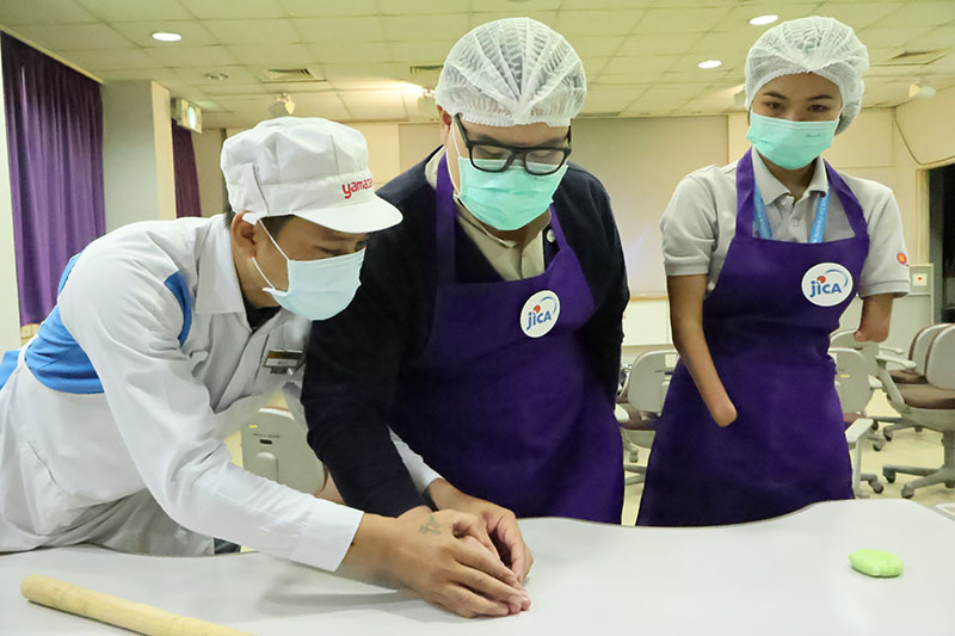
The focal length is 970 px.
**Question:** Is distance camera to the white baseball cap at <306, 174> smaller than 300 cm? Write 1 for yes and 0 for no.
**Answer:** 1

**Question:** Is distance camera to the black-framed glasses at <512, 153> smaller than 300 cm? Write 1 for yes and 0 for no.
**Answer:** 1

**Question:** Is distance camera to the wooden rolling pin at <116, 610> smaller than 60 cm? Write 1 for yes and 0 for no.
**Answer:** 0

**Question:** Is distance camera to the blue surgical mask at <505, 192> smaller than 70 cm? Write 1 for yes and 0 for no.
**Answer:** 0

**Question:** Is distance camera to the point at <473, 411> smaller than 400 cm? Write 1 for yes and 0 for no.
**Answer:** 1

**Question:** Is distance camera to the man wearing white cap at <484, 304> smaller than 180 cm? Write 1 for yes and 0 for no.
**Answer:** 1

